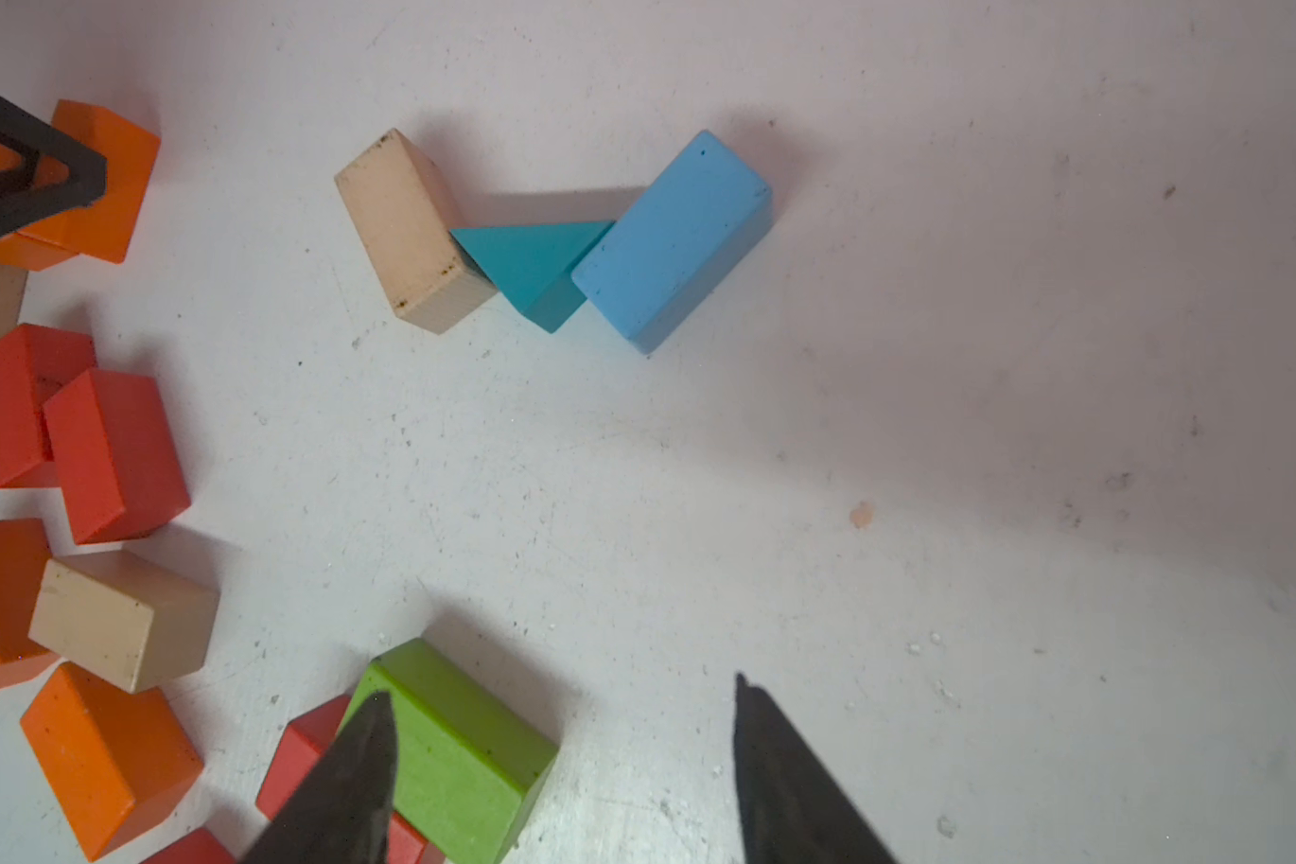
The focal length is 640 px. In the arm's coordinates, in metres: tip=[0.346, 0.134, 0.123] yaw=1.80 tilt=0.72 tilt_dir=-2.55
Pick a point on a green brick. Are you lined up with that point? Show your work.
Green brick: at (470, 758)
Going straight down, the gripper lands at: (683, 609)
Offset right in the image ≈ -0.058 m
Offset up in the image ≈ -0.037 m
Image right, in the arm's axes = (cos(yaw), sin(yaw)) = (cos(1.80), sin(1.80)) = (-0.227, 0.974)
Image up, in the arm's axes = (-sin(yaw), cos(yaw)) = (-0.974, -0.227)
Move = offset right × image right + offset up × image up = -0.058 × (-0.227, 0.974) + (-0.037) × (-0.974, -0.227) = (0.049, -0.048) m
Target = tip + move = (0.346, 0.134) + (0.049, -0.048) = (0.395, 0.086) m
Length of the move = √(0.049² + (-0.048)²) = 0.069 m
Lined up (within 0.02 m)? 0.069 ≥ 0.02, so no
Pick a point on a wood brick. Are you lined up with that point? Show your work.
Wood brick: at (413, 228)
Going straight down, the gripper lands at: (683, 609)
Offset right in the image ≈ -0.083 m
Offset up in the image ≈ 0.116 m
Image right, in the arm's axes = (cos(yaw), sin(yaw)) = (cos(1.80), sin(1.80)) = (-0.227, 0.974)
Image up, in the arm's axes = (-sin(yaw), cos(yaw)) = (-0.974, -0.227)
Move = offset right × image right + offset up × image up = -0.083 × (-0.227, 0.974) + 0.116 × (-0.974, -0.227) = (-0.094, -0.107) m
Target = tip + move = (0.346, 0.134) + (-0.094, -0.107) = (0.252, 0.027) m
Length of the move = √((-0.094)² + (-0.107)²) = 0.142 m
Lined up (within 0.02 m)? 0.142 ≥ 0.02, so no
